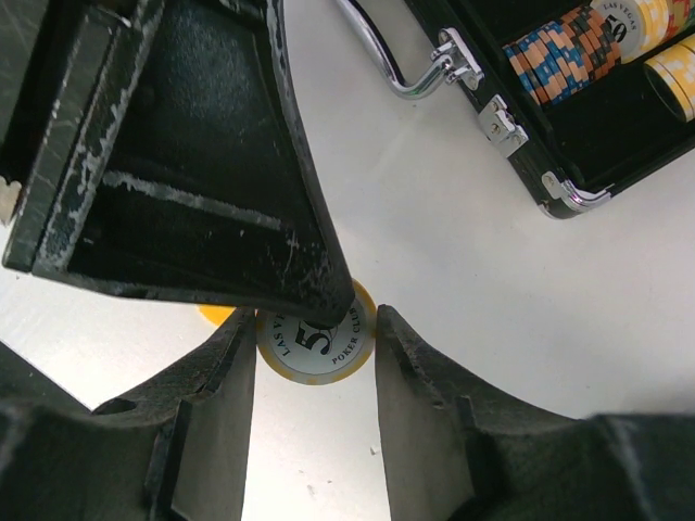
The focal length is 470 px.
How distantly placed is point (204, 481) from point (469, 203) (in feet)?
0.756

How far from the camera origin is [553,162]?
9.25 inches

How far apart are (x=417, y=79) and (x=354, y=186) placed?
0.075 metres

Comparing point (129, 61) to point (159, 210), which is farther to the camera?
point (159, 210)

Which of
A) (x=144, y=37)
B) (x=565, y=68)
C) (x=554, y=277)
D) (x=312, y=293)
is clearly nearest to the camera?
(x=144, y=37)

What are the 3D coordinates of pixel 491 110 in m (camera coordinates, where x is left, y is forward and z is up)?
(-0.074, 0.246, 0.078)

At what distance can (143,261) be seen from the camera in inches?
4.00

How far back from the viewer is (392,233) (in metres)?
0.264

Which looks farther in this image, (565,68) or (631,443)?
(565,68)

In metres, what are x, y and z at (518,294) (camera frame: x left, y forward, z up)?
(-0.095, 0.265, -0.019)

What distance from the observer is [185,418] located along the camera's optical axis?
65 mm

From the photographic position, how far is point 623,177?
0.241m

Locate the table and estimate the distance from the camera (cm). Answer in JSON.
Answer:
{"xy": [510, 282], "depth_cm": 26.6}

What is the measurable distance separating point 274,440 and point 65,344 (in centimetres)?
12.3

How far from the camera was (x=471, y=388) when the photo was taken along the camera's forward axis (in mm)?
85

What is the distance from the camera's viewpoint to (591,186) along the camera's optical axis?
9.67 inches

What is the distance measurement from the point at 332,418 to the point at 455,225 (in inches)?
4.96

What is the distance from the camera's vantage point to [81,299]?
24.6cm

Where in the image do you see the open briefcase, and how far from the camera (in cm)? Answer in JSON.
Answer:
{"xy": [510, 119], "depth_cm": 23.9}
